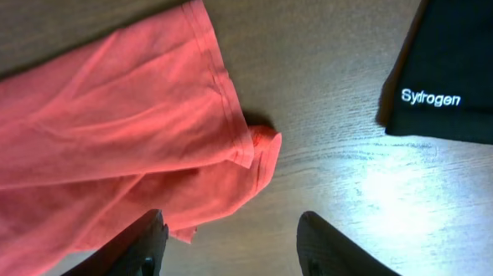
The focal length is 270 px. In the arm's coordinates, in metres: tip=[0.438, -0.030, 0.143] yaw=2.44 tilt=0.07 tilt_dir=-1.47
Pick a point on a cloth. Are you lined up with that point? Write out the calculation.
Cloth: at (109, 136)
Spot straight below the gripper: (240, 101)
Gap right in the picture ~ -0.119 m
Gap up in the picture ~ -0.036 m
Picture right, in the arm's axes = (cos(yaw), sin(yaw)) = (cos(2.44), sin(2.44)) = (-0.764, 0.645)
Picture up, in the arm's axes = (-sin(yaw), cos(yaw)) = (-0.645, -0.764)
Move = gap right * picture right + gap up * picture up = -0.119 * (-0.764, 0.645) + (-0.036) * (-0.645, -0.764) = (0.114, -0.049) m
Target = tip + move = (0.438, -0.030) + (0.114, -0.049) = (0.552, -0.079) m
Distance to move = sqrt(0.114**2 + (-0.049)**2) = 0.124 m
Lined up (within 0.02 m)? 0.124 >= 0.02, so no
